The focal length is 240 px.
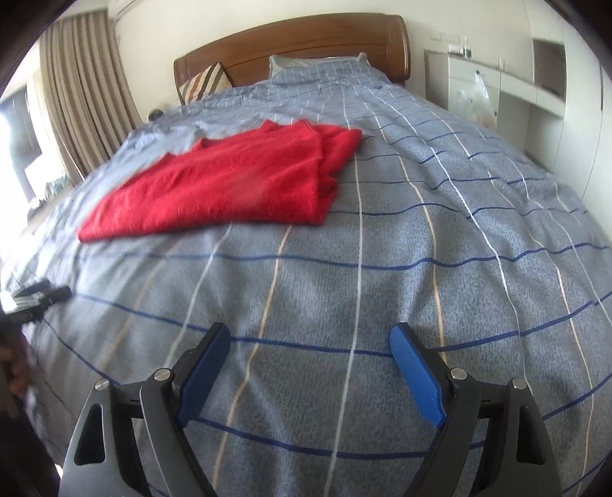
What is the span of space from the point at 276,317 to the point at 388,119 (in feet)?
1.123

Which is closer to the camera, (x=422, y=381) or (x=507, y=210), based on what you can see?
(x=422, y=381)

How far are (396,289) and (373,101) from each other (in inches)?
21.76

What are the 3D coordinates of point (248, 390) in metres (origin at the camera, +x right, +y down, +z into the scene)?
(-0.026, 0.055, 0.088)

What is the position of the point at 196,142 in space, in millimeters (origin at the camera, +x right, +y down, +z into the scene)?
(-255, -271, 436)

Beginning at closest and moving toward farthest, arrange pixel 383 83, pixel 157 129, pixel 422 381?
pixel 422 381
pixel 383 83
pixel 157 129

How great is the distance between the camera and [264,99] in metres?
0.830

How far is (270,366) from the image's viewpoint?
95 millimetres

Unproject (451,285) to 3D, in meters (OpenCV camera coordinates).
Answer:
(0.077, 0.012, 0.111)

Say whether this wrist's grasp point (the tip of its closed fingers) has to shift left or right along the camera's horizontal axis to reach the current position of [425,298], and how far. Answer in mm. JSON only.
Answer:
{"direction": "right", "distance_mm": 58}

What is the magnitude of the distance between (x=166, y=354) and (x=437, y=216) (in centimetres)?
19.2

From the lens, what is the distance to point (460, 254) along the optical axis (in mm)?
124

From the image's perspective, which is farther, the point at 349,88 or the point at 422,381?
the point at 349,88

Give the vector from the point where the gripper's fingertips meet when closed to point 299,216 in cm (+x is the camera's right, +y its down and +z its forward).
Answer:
(-0.8, -6.8, 3.1)

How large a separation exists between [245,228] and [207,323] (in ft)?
0.260

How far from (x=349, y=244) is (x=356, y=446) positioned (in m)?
0.110

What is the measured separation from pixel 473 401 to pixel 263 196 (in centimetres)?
17.0

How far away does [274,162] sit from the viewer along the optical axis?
0.702 feet

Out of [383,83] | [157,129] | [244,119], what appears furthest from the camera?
[157,129]

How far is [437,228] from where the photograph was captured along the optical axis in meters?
0.138

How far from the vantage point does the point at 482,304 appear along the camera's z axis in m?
0.100

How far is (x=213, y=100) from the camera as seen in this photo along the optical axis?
3.290 feet

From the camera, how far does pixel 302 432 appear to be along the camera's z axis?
7.4 cm

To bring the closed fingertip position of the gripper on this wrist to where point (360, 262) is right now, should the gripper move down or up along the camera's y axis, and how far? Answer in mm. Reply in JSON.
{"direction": "up", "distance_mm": 37}

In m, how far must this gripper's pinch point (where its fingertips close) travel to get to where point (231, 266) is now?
0.063

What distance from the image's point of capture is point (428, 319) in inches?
3.97

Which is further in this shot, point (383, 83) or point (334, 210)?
point (383, 83)
